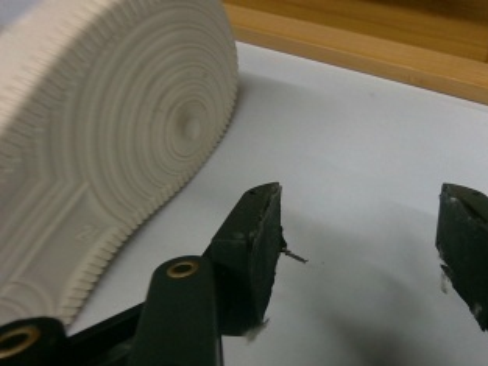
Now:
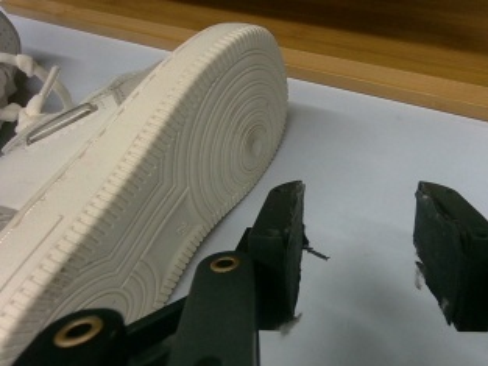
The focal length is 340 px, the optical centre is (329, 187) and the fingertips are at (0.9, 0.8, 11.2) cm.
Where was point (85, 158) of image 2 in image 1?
out of view
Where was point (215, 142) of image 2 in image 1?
[125, 123]
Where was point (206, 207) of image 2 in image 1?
[121, 205]
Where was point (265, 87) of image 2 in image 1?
[202, 53]
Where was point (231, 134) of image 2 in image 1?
[150, 113]
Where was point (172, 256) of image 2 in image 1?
[73, 268]
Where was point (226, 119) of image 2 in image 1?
[140, 93]
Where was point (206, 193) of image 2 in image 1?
[118, 188]
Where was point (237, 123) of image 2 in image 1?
[159, 99]
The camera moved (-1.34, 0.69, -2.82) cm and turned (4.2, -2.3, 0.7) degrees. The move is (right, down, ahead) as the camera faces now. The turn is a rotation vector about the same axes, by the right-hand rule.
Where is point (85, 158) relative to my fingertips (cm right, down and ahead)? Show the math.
Same point in image 1: out of view, so can't triangulate
Depth ≈ 10.3 cm
Right of the camera = (x - centre x) × depth / focal length = (85 - 329) × 10.3 / 340 = -7.4 cm
Down from the camera = (y - centre y) × depth / focal length = (158 - 187) × 10.3 / 340 = -0.9 cm
From the fingertips = (right, down, depth) - fingertips = (-7.4, -0.9, 10.3) - (0.9, 0.8, 11.2) = (-8.3, -1.7, -0.9) cm
Would closing now pinch that exact spot? no
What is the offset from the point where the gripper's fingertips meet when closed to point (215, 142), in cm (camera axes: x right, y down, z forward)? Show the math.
Same point in image 1: (125, 123)
Lens distortion: small
Corrected for the turn = (125, 123) rotated by (-4.2, 2.3, -0.7) degrees = (145, 152)
Disparity in x = 145 - 215 = -70 px
Pixels from centre = 145 - 329 = -184 px
Depth = (focal length × move right - pixels from centre × move ahead) / disparity = (340 × (-1.34) - (-184) × (-2.82)) / (-70) = (-455.6 - 518.88) / (-70) = -974.48 / (-70) = 13.9 cm
Right of the camera = (x - centre x) × depth / focal length = (215 - 329) × 13.9 / 340 = -4.7 cm
Down from the camera = (y - centre y) × depth / focal length = (142 - 187) × 13.9 / 340 = -1.8 cm
From the fingertips = (right, down, depth) - fingertips = (-4.7, -1.8, 13.9) - (0.9, 0.8, 11.2) = (-5.6, -2.6, 2.7) cm
Would closing now pinch that exact spot? no
